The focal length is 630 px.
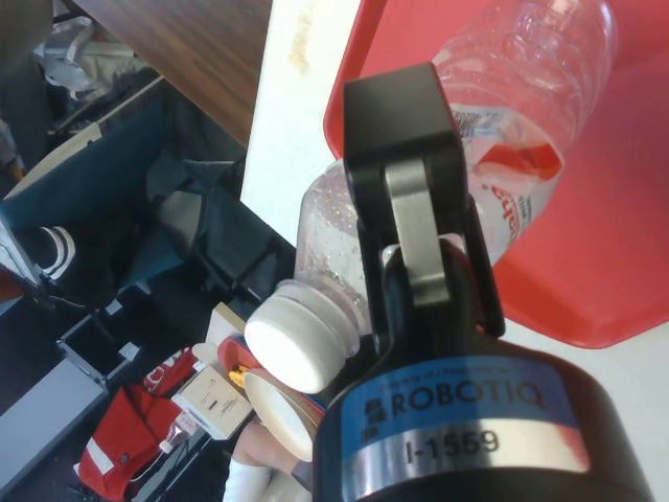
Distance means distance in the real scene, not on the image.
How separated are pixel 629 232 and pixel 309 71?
252 millimetres

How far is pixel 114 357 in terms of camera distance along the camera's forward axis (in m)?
3.951

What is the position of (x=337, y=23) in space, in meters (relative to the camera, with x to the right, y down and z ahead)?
(0.000, -0.159, 0.426)

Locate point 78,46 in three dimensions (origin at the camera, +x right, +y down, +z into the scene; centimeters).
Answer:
(-82.8, -69.3, 206.1)

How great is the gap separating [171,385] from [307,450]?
1.737 m

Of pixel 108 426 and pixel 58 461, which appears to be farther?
pixel 58 461

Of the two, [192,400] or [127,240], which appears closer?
[192,400]

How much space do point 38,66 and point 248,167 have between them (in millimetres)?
1809

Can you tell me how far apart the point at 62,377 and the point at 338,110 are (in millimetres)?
4138

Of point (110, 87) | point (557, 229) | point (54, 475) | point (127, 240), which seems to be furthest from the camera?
point (54, 475)

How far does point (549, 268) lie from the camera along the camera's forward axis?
0.450 m

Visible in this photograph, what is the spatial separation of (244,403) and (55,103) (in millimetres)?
1460

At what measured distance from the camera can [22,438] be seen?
393.5 centimetres

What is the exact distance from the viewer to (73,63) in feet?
6.754

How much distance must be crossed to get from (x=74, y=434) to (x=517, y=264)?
4.136 meters

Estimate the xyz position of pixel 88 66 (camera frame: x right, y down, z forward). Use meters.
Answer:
(-0.806, -0.635, 2.082)

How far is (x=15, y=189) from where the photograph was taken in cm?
182.1

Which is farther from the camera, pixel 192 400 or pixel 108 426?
pixel 108 426

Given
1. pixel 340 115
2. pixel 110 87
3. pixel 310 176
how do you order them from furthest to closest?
pixel 110 87, pixel 310 176, pixel 340 115

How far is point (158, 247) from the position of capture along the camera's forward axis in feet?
6.849

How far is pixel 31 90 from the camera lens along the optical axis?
2.152 meters

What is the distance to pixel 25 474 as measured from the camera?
388.5 centimetres

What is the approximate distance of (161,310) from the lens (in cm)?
303.8
